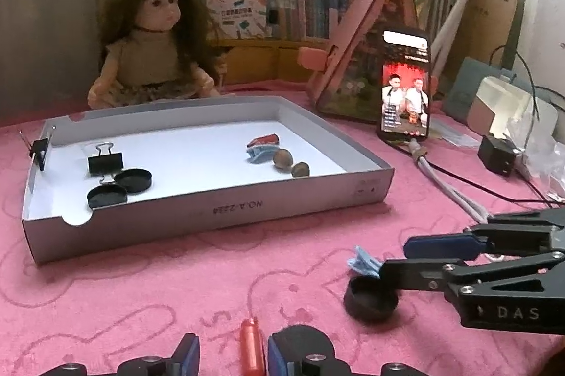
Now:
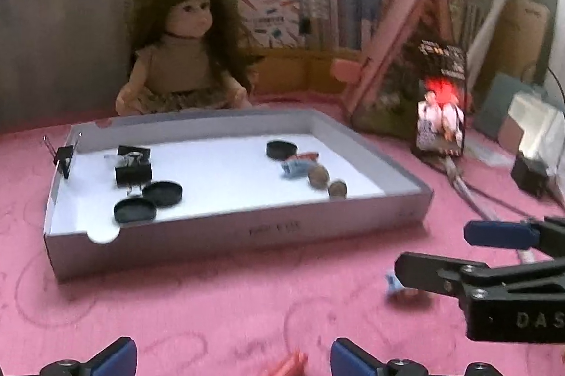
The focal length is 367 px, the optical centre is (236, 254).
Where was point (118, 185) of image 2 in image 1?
[91, 173]
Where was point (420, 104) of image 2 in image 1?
[385, 89]
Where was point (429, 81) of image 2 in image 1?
[393, 67]
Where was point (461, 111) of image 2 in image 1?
[426, 95]
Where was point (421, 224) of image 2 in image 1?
[383, 200]
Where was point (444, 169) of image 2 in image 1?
[408, 150]
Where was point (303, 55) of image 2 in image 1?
[270, 44]
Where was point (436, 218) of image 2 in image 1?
[398, 196]
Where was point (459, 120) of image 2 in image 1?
[424, 103]
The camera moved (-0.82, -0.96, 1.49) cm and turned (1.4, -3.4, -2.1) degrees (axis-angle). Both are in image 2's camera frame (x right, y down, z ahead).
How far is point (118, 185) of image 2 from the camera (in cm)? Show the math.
In image 1: (91, 173)
Lens distortion: too large to triangulate
Depth by eye ≈ 31.7 cm
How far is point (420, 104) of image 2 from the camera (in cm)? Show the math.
In image 1: (385, 89)
Lens distortion: too large to triangulate
Depth by eye ≈ 41.6 cm
